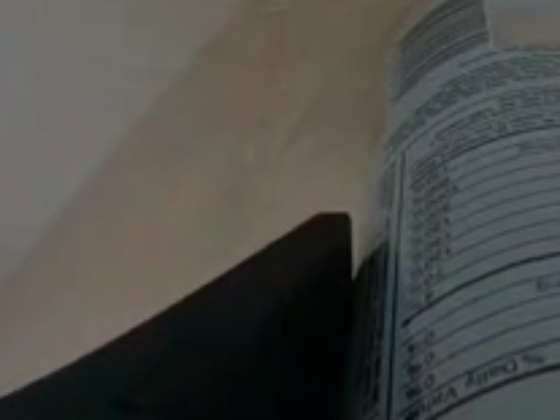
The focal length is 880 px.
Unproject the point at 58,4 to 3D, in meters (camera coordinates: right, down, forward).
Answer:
(-0.038, -0.037, 0.170)

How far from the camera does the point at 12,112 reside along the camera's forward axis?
18.1 cm

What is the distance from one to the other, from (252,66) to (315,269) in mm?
97

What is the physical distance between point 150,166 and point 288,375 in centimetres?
11.3

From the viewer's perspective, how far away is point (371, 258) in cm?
10.6

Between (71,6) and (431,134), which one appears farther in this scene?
(71,6)

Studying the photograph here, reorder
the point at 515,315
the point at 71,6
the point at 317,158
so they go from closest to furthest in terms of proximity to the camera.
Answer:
the point at 515,315
the point at 71,6
the point at 317,158

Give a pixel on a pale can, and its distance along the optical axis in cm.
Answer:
(555, 199), 9.0 cm

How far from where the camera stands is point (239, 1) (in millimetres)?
171

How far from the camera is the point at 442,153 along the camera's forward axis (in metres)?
0.109

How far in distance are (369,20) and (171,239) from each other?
63 mm

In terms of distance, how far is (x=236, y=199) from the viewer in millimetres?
194

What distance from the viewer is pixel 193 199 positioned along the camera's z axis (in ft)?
0.634

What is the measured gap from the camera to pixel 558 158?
0.097 meters

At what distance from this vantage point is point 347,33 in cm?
17.6

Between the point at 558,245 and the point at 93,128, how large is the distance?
11.9cm

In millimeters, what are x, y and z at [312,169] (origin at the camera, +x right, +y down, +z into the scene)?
(7, -9, 192)

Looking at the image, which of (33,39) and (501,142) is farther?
(33,39)
